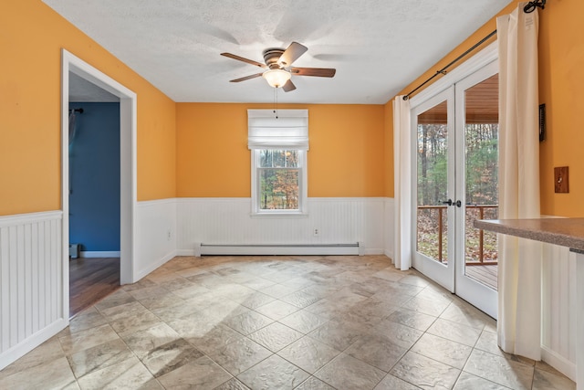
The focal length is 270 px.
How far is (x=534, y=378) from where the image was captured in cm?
153

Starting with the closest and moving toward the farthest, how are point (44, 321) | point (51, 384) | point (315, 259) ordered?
point (51, 384) → point (44, 321) → point (315, 259)

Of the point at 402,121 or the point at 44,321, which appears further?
the point at 402,121

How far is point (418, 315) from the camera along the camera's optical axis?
89.6 inches

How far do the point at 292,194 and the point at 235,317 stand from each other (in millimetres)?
2450

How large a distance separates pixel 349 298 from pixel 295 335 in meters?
0.86

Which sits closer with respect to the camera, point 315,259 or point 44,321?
point 44,321

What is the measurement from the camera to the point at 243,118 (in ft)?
14.0

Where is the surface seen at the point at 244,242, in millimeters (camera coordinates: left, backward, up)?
(768, -4297, -761)

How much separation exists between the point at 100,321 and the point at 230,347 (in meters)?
1.20

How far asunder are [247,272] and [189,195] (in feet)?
5.59

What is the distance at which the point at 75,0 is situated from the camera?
6.35 ft

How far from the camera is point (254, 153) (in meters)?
4.30

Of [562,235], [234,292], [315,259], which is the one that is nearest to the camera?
[562,235]

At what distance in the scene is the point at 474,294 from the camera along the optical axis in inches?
95.3

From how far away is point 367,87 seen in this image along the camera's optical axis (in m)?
3.58

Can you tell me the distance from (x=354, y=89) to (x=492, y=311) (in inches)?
115

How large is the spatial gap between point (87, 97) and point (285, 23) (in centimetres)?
340

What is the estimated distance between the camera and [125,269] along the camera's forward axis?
3066 millimetres

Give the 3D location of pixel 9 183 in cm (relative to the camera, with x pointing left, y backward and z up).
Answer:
(181, -171, 8)

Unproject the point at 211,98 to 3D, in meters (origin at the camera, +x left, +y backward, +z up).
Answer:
(1.22, -4.05, 1.46)

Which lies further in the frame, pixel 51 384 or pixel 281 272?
pixel 281 272

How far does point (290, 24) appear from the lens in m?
2.20
